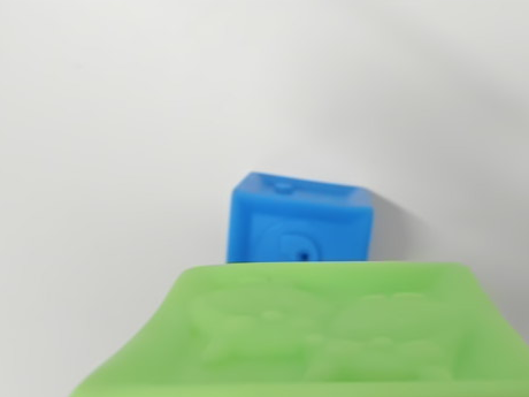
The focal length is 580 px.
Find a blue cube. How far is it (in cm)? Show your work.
Position in the image: (298, 219)
Endpoints: (230, 217), (373, 217)
Apparent size = 373 − 230 = 143 px
Physical size ≈ 5.4 cm
Depth = focal length × physical size / apparent size = 580 × 5.4 / 143 = 21.9 cm
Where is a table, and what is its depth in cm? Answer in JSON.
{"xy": [87, 147], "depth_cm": 26.2}
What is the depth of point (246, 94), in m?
0.255
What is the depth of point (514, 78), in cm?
25.3
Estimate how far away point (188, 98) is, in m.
0.256
